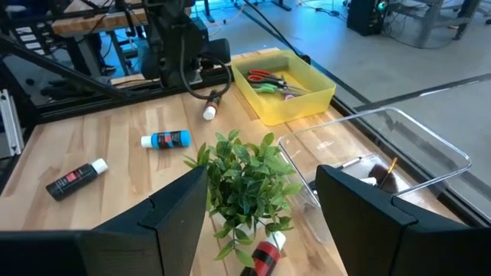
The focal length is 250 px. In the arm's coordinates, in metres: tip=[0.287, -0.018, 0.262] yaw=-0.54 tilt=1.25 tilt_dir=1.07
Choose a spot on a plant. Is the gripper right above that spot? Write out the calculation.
Plant: at (249, 187)
Spot straight below the gripper: below the image
Offset right in the image: about -0.020 m
Offset up in the image: about 0.120 m
Image right, in the arm's axes = (cos(yaw), sin(yaw)) = (cos(-0.54), sin(-0.54)) = (0.858, -0.514)
Image up, in the arm's axes = (-sin(yaw), cos(yaw)) = (0.514, 0.858)
Move = offset right * image right + offset up * image up = -0.020 * (0.858, -0.514) + 0.120 * (0.514, 0.858) = (0.045, 0.113) m
Target = tip + move = (0.287, -0.018) + (0.045, 0.113) = (0.332, 0.095) m
Distance to move = sqrt(0.045^2 + 0.113^2) = 0.122 m
Lined up (within 0.02 m)? 0.122 >= 0.02, so no
